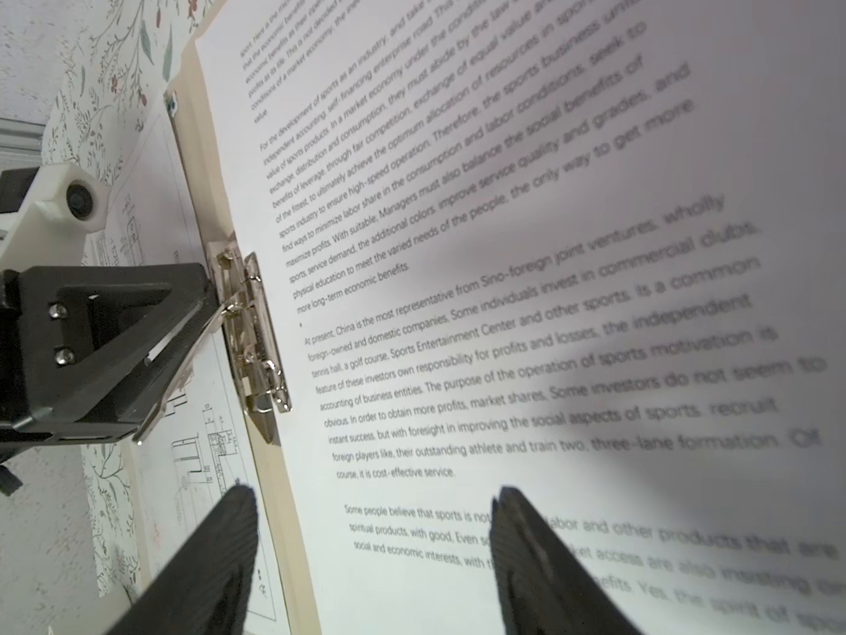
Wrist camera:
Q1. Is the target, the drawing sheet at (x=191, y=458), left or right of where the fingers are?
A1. left

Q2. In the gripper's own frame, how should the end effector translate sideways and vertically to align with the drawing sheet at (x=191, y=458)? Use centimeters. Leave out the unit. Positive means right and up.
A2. -12, -14

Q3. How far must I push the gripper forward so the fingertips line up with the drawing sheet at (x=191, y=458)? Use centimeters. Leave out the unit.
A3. 13

